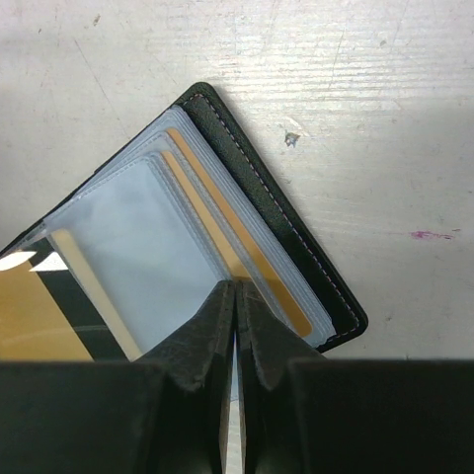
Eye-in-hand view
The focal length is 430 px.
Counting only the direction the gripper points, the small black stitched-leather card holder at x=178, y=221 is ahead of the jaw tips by 2 cm.
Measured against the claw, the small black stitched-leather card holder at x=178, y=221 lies left.
